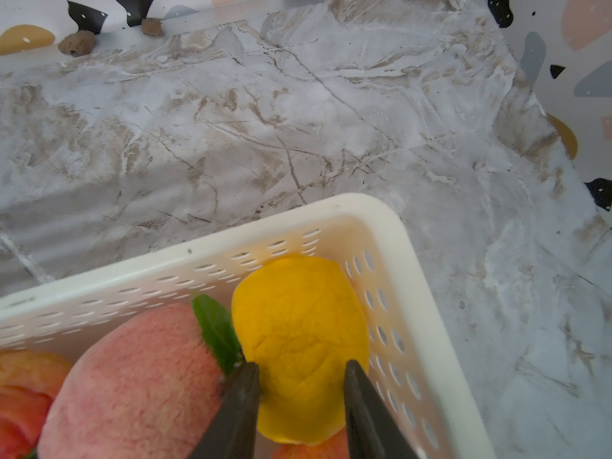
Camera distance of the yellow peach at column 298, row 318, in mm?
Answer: Approx. 105 millimetres.
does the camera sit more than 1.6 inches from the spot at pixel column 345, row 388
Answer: Yes.
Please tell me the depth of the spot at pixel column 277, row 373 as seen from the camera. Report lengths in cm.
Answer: Approx. 9.9 centimetres.
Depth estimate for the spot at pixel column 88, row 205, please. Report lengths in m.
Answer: Approx. 0.174 metres.
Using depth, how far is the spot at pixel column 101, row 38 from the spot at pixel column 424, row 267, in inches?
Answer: Approx. 12.7 inches.
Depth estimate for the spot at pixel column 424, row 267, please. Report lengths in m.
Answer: Approx. 0.174 metres.
